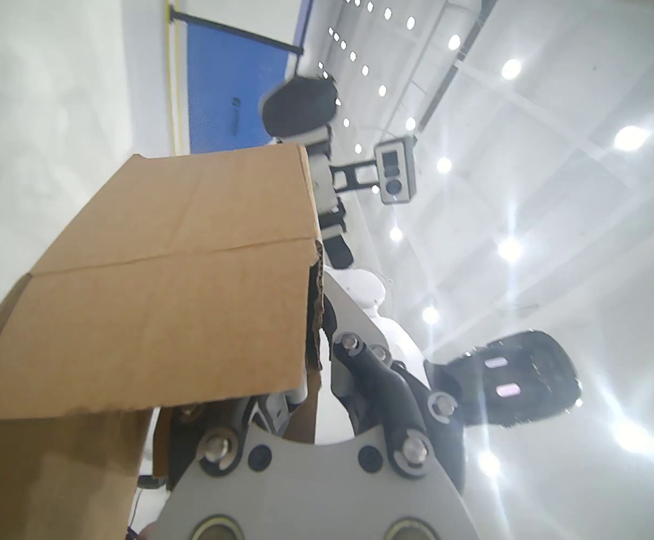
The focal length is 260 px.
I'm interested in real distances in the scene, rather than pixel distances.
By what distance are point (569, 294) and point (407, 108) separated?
4431mm

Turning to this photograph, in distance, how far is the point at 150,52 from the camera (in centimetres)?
184.6

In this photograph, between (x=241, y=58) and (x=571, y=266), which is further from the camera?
(x=571, y=266)

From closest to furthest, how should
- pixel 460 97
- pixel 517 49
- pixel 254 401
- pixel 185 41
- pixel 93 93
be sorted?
pixel 254 401 → pixel 93 93 → pixel 185 41 → pixel 517 49 → pixel 460 97

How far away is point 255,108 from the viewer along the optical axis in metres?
2.726

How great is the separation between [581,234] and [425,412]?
4.711 m

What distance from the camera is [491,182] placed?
433.6cm

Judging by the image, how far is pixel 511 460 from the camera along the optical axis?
3389mm

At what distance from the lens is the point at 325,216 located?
10.17 inches

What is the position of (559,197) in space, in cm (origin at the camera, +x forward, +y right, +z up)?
(356.5, 325.5, 101.8)

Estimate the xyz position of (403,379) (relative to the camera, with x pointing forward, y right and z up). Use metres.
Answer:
(0.081, 0.024, -0.034)

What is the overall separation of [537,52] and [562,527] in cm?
626.0

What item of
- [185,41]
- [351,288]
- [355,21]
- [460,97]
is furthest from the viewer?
[355,21]

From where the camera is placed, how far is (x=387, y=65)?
554.5cm

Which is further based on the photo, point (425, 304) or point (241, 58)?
point (425, 304)

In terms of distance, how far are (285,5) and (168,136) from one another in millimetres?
1642

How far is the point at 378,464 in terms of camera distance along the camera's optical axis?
5.6 cm

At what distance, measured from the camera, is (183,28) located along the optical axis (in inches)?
84.50

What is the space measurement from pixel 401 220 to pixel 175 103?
4457mm

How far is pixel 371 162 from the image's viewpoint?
29.9cm

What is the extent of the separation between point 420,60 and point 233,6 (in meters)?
4.225

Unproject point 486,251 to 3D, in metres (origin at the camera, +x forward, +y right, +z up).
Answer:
(4.339, 2.657, 0.317)

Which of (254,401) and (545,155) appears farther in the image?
(545,155)
